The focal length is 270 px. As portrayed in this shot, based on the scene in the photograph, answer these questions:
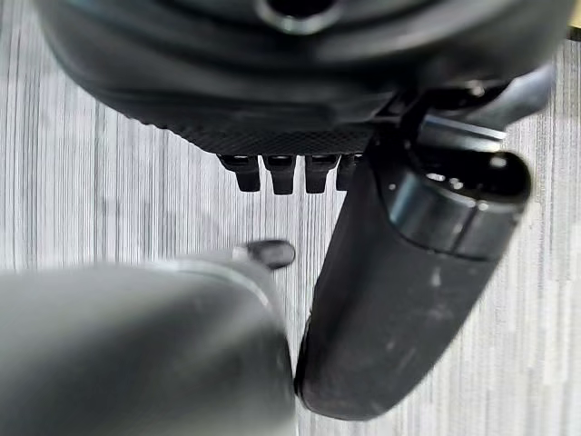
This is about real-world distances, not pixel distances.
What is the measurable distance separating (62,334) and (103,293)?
0.03m

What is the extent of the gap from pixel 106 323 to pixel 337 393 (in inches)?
3.68

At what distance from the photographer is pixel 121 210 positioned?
0.56m

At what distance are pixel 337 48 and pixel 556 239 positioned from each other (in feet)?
3.04

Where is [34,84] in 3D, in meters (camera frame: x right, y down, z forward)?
(-0.529, -0.281, 0.533)

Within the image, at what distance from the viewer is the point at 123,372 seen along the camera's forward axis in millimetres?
88

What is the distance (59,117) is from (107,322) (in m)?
0.64

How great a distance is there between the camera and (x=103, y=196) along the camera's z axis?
55.2cm

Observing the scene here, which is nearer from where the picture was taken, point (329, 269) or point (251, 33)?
point (251, 33)

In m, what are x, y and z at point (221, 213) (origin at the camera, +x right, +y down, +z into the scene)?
(-0.175, -0.031, 0.582)

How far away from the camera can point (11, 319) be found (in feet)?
0.36

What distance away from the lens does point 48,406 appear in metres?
0.08

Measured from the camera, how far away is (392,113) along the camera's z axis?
0.06m

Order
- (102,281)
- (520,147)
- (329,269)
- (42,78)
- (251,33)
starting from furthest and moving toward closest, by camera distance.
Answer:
(520,147) → (42,78) → (102,281) → (329,269) → (251,33)

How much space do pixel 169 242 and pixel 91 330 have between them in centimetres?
50.0

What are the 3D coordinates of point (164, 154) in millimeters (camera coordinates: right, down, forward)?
(-286, -151, 569)

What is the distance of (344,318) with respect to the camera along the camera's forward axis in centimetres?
6.2

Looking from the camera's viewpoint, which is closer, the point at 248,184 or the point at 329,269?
the point at 329,269

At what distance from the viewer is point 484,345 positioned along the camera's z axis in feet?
2.20

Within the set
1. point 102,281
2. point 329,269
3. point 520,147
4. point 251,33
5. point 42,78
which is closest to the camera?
point 251,33

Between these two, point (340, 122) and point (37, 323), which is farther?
point (37, 323)

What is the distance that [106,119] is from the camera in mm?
553
